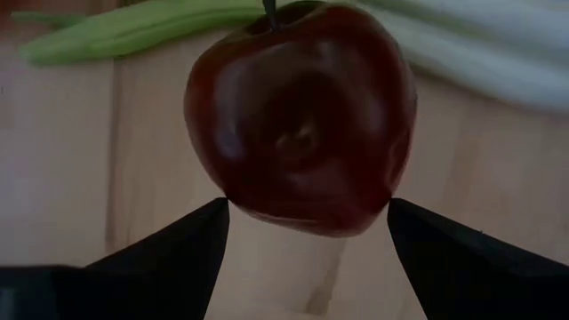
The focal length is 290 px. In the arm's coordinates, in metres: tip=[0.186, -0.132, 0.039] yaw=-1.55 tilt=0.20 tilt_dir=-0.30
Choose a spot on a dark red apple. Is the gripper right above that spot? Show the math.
Dark red apple: pixel (300, 106)
Where the gripper would land: (312, 212)
Offset right in the picture ≈ -0.007 m
Offset up in the picture ≈ 0.039 m
Picture right, in the arm's axes = (cos(yaw), sin(yaw)) = (cos(-1.55), sin(-1.55)) = (0.021, -1.000)
Picture up, in the arm's axes = (-sin(yaw), cos(yaw)) = (1.000, 0.021)
Move = offset right * picture right + offset up * picture up = -0.007 * (0.021, -1.000) + 0.039 * (1.000, 0.021) = (0.039, 0.008) m
Goal = tip + move = (0.186, -0.132) + (0.039, 0.008) = (0.225, -0.124) m
Distance to move = sqrt(0.039^2 + 0.008^2) = 0.040 m
Lined up (within 0.02 m)? 0.040 >= 0.02, so no
